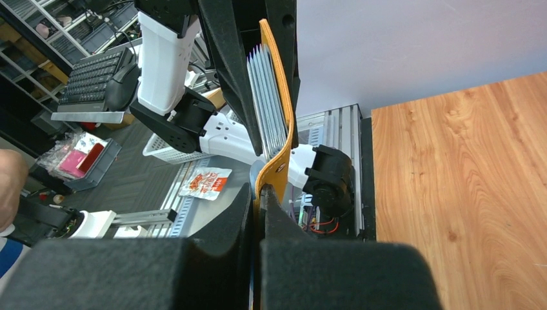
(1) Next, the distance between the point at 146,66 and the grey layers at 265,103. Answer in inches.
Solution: 11 in
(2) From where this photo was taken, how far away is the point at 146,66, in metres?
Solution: 0.38 m
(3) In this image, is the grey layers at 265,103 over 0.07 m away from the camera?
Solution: yes
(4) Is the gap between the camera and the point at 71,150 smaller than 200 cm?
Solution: no
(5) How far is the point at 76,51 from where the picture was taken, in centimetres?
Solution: 362 cm
